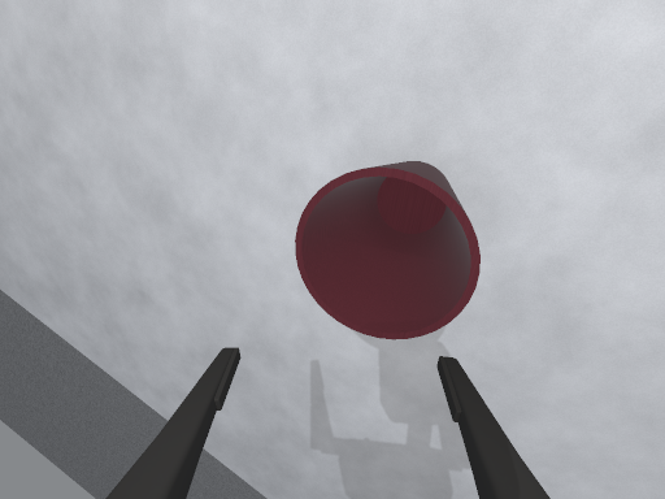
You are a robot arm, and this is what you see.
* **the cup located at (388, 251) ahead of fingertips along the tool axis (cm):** 7.3
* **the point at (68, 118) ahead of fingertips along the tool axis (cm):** 19.8
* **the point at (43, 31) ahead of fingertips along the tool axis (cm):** 20.4
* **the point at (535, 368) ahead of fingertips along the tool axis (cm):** 6.5
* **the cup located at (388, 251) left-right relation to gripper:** right
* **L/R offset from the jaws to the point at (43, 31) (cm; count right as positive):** -23.9
